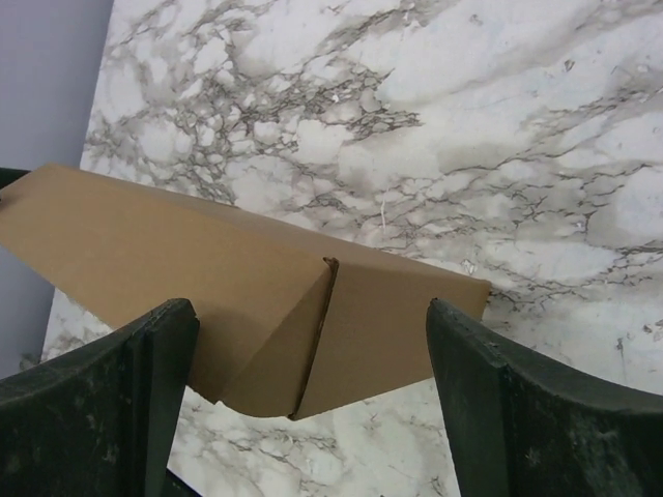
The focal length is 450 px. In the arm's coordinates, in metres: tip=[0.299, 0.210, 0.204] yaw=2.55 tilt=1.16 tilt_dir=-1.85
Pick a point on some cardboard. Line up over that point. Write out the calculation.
Cardboard: at (309, 302)
Where the gripper would land: (320, 309)
Gap right in the picture: about -0.001 m
Gap up in the picture: about 0.002 m
Picture right, in the arm's axes = (cos(yaw), sin(yaw)) = (cos(2.55), sin(2.55)) = (-0.830, 0.558)
Picture up, in the arm's axes = (-sin(yaw), cos(yaw)) = (-0.558, -0.830)
Move = gap right * picture right + gap up * picture up = -0.001 * (-0.830, 0.558) + 0.002 * (-0.558, -0.830) = (0.000, -0.002) m
New position = tip + move = (0.299, 0.210) + (0.000, -0.002) = (0.299, 0.208) m
Distance to move = sqrt(0.000^2 + (-0.002)^2) = 0.002 m
Already lined up (within 0.02 m)? 0.002 < 0.02, so yes
